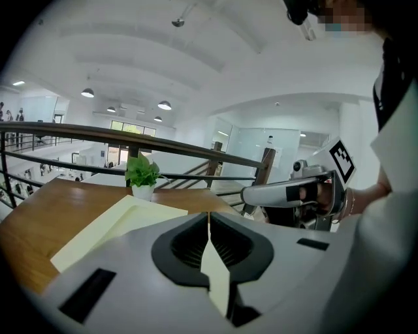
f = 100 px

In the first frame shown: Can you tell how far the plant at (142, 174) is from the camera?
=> 0.33 m, roughly.
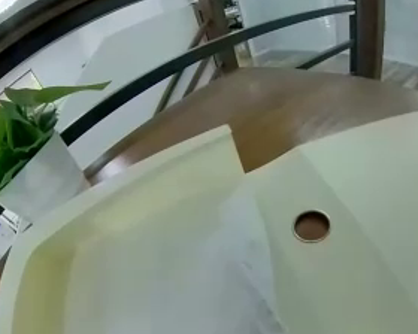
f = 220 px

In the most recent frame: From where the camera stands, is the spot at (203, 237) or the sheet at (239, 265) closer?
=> The sheet at (239, 265) is closest.
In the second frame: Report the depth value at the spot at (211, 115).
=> I'd say 0.36 m.
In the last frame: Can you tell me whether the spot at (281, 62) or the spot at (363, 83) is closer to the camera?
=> The spot at (363, 83), I think.
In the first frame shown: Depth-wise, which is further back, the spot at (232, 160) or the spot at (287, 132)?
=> That's the spot at (287, 132).
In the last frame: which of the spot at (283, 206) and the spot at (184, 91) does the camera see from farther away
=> The farther one is the spot at (184, 91).
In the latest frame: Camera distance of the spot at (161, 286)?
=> Depth: 0.15 m.
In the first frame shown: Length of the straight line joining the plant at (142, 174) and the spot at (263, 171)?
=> Just about 1.52 m.
